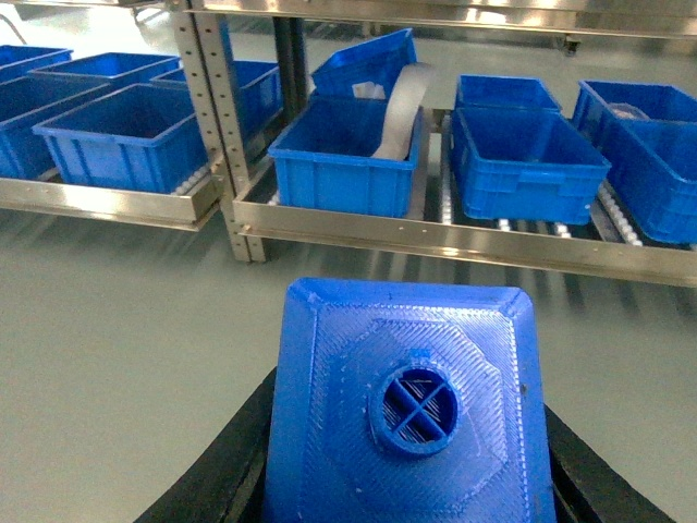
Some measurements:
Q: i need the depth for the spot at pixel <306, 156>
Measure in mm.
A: 1032mm
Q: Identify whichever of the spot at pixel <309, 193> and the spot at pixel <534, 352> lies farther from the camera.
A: the spot at pixel <309, 193>
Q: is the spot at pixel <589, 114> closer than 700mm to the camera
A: no
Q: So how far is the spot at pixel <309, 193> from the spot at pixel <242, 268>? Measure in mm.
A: 506mm
